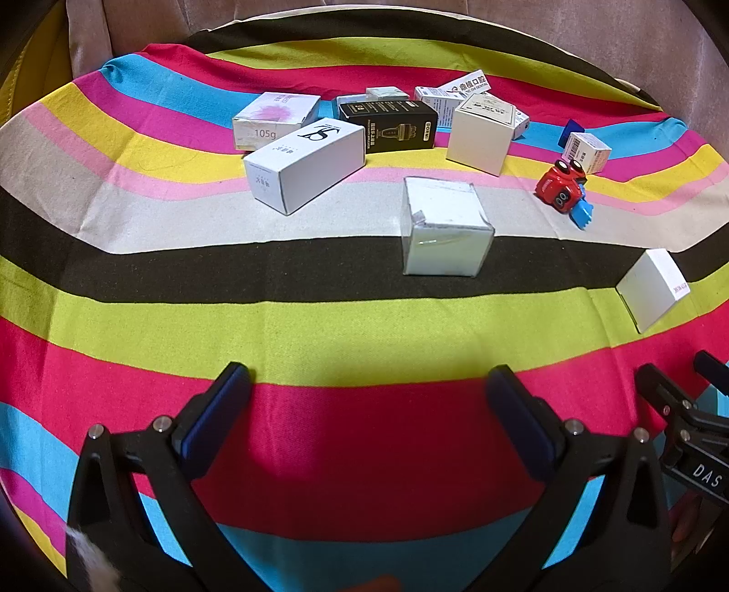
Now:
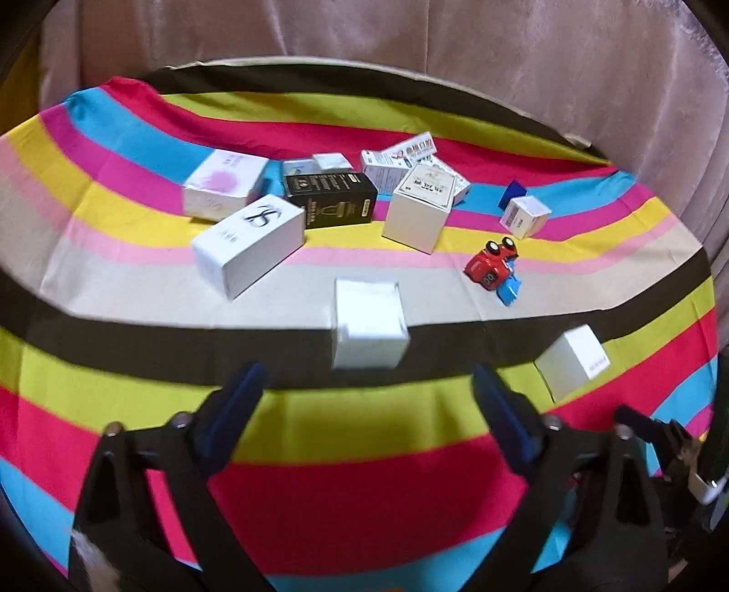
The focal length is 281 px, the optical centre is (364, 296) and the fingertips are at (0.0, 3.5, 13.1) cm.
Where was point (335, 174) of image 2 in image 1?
[391, 101]
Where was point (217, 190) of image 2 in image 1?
[269, 120]
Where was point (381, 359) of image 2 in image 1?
[459, 263]
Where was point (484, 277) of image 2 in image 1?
[556, 196]
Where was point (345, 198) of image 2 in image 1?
[405, 120]
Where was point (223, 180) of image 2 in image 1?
[276, 112]
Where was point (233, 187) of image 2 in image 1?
[286, 117]
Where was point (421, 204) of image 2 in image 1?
[484, 121]
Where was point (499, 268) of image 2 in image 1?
[570, 187]
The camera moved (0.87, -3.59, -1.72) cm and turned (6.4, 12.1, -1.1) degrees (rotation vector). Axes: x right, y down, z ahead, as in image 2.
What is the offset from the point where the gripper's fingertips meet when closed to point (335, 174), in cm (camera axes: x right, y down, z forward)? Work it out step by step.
Same point in image 1: (391, 101)
Lens distortion: too large to triangulate
Estimated depth ≈ 23.6 cm
Right of the camera ≈ -2.6 cm
Down from the camera ≈ -11.0 cm
Offset = (right, down, depth) - fingertips = (-2.6, -11.0, 23.6) - (0.0, 3.5, 13.1) = (-2.6, -14.5, 10.5) cm
Would the fingertips close on that exact spot? no
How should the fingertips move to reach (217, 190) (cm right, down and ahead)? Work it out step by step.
Same point in image 1: (269, 120)
Lens distortion: too large to triangulate
Estimated depth ≈ 19.7 cm
Right of the camera ≈ -12.1 cm
Down from the camera ≈ -8.7 cm
Offset = (right, down, depth) - fingertips = (-12.1, -8.7, 19.7) - (0.0, 3.5, 13.1) = (-12.1, -12.2, 6.6) cm
Would the fingertips close on that exact spot? no
